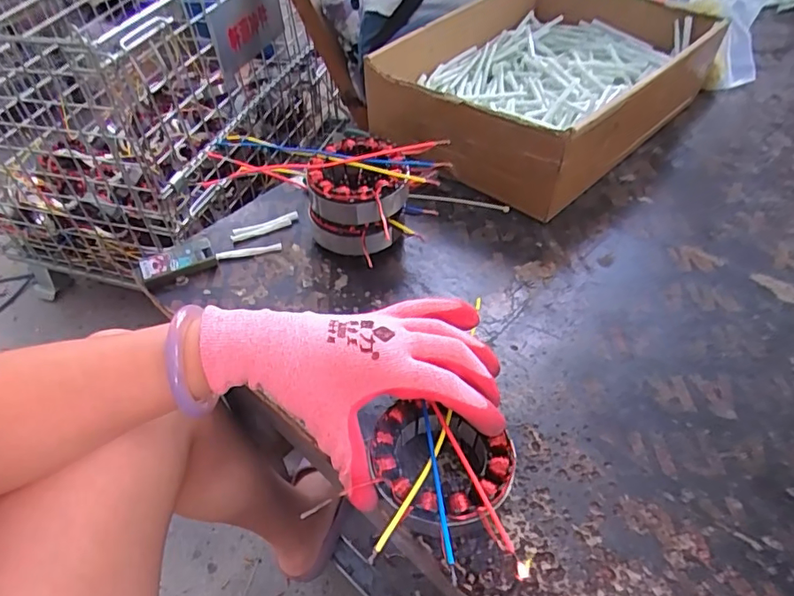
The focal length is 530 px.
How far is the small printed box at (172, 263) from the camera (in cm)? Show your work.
Edges: (140, 279), (214, 252)
Actual span ≈ 7.4 cm
Apparent span = √((214 − 140)² + (279 − 252)²) = 79 px
Distance from the camera = focal length × actual span ÷ apparent span = 530 × 7.4 ÷ 79 = 49.6 cm
